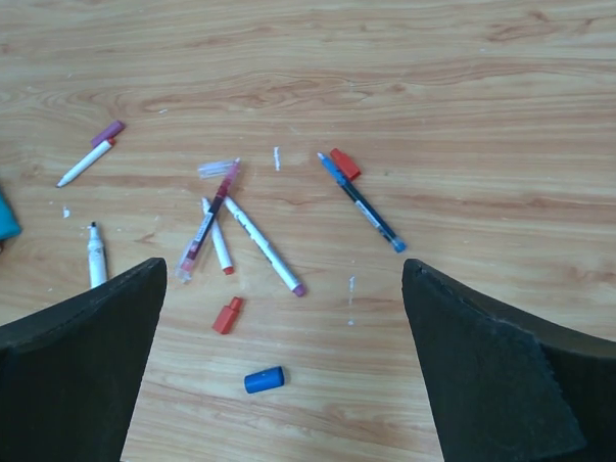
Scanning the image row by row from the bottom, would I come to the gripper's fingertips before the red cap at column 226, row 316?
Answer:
No.
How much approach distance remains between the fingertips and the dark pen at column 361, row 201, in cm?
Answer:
15.4 centimeters.
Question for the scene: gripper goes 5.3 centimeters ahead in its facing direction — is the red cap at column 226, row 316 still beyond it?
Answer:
Yes.
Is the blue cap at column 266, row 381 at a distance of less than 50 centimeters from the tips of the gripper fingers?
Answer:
Yes.
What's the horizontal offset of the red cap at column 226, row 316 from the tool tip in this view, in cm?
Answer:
4.7 centimeters to the left.
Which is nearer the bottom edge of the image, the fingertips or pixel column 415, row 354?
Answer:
Pixel column 415, row 354.
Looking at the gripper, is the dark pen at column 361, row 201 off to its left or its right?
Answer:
Right.
